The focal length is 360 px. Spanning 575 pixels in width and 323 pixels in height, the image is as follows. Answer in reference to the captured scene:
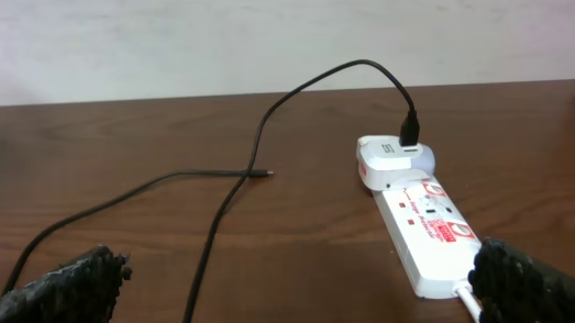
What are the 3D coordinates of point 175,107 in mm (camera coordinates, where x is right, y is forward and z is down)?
(-182, 577, -89)

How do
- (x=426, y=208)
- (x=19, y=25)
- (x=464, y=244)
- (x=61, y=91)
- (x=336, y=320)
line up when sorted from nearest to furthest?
1. (x=336, y=320)
2. (x=464, y=244)
3. (x=426, y=208)
4. (x=19, y=25)
5. (x=61, y=91)

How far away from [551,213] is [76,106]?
0.679 metres

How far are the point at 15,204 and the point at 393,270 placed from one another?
39.5 cm

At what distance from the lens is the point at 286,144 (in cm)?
46.9

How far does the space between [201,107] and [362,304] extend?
1.343 feet

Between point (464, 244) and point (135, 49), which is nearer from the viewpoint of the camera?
point (464, 244)

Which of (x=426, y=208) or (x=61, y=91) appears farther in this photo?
(x=61, y=91)

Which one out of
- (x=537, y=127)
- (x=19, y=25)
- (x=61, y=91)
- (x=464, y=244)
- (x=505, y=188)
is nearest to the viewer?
(x=464, y=244)

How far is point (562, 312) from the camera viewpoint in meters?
0.067

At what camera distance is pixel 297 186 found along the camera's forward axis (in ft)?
1.294

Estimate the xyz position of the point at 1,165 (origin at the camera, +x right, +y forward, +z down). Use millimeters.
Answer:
(-365, 452, 5)

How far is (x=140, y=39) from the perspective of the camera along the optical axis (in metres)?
0.545

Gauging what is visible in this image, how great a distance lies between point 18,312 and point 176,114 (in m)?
0.513

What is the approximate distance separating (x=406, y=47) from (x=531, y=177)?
0.287m

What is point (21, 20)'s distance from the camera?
0.520 m

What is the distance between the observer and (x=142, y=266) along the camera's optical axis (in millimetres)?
311

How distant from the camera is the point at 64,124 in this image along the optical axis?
543 mm

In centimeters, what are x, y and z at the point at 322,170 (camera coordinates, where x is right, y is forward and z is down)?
(4.1, 41.6, 1.1)

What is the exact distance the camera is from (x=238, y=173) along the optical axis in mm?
418

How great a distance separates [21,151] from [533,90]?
0.790 metres

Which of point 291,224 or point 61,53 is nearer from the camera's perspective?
point 291,224

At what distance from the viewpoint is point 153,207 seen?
1.233 ft
